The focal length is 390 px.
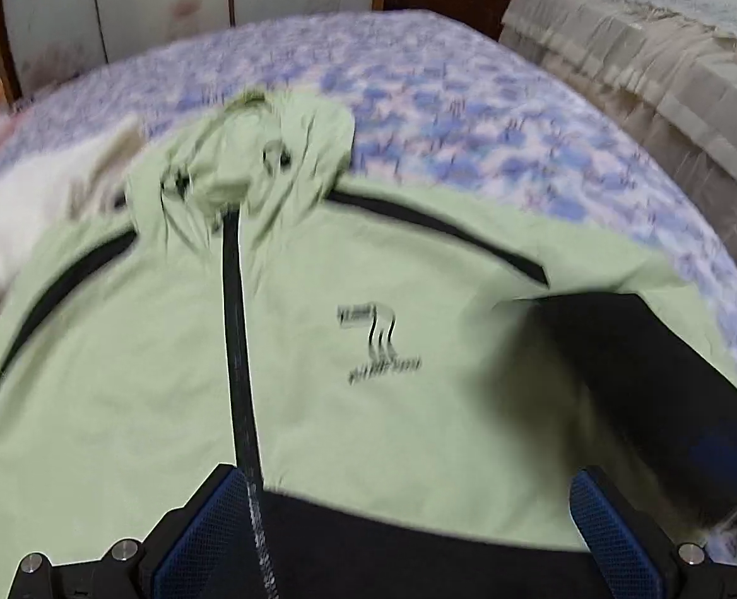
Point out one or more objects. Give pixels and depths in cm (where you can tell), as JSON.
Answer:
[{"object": "covered sofa", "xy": [689, 89]}, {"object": "light green hooded jacket", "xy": [153, 386], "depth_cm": 25.5}, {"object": "folded white garment", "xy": [21, 227]}, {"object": "bed", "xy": [469, 108], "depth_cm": 53.6}]

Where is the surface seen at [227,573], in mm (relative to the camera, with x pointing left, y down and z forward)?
(86, 151, 171)

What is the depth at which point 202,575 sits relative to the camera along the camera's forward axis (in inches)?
2.90

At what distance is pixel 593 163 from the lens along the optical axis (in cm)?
44.5

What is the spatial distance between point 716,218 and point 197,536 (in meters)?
1.14

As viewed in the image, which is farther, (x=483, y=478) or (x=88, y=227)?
(x=88, y=227)

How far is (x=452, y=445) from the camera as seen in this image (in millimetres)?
224

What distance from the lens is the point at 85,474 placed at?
0.20 metres

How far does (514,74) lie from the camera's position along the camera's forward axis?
655mm

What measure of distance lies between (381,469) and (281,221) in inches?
9.24

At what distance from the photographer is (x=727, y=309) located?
302 mm

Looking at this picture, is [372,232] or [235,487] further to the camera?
[372,232]

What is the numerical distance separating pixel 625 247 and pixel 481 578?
0.32m

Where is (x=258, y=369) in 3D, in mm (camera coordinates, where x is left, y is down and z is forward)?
(80, 48, 269)

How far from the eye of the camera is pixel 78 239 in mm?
296

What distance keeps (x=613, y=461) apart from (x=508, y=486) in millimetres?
78

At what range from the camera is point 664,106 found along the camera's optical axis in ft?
2.46

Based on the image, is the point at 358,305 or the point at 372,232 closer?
the point at 358,305
